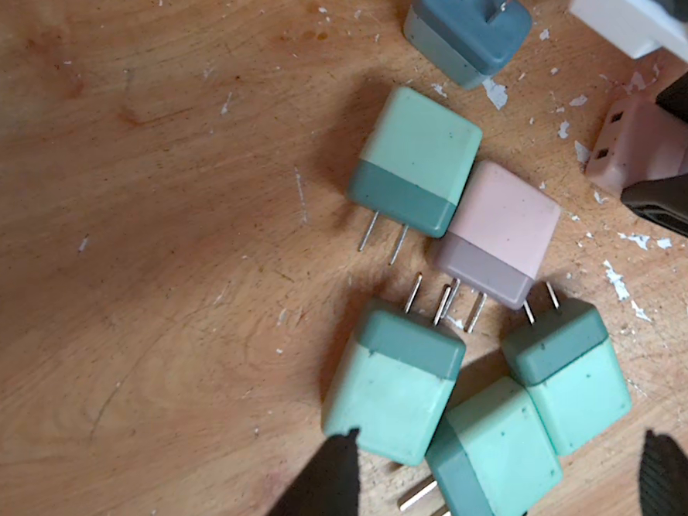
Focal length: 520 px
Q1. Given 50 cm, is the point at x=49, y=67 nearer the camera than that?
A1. Yes.

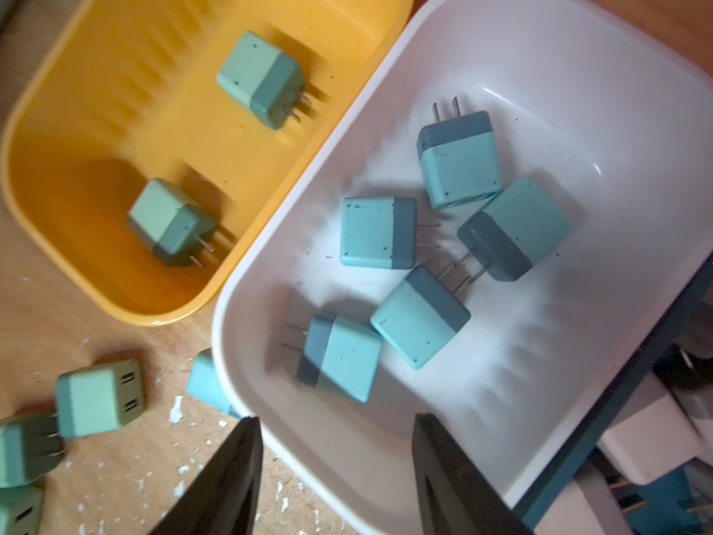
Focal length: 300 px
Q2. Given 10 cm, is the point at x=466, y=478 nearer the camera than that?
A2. Yes.

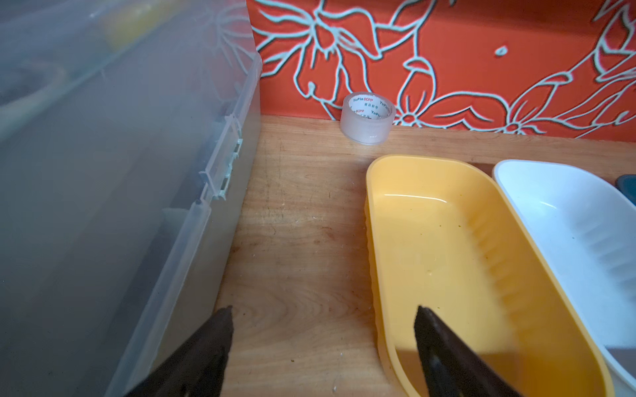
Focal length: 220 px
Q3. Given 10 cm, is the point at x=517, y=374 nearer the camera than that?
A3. No.

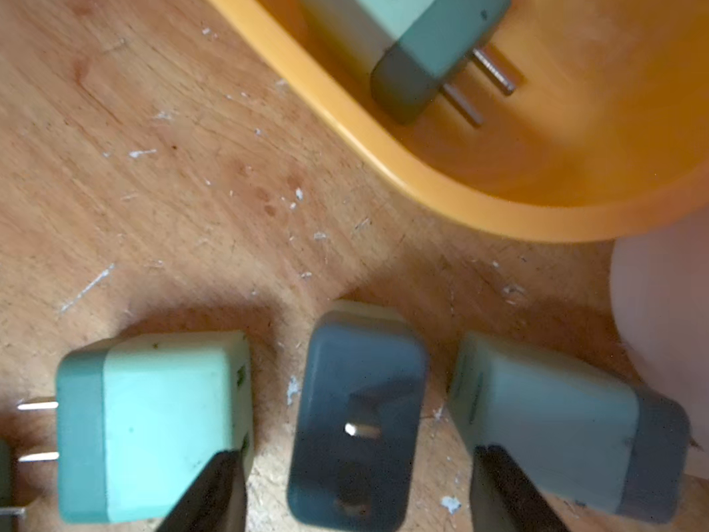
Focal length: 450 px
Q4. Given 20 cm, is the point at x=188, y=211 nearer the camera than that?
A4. Yes.

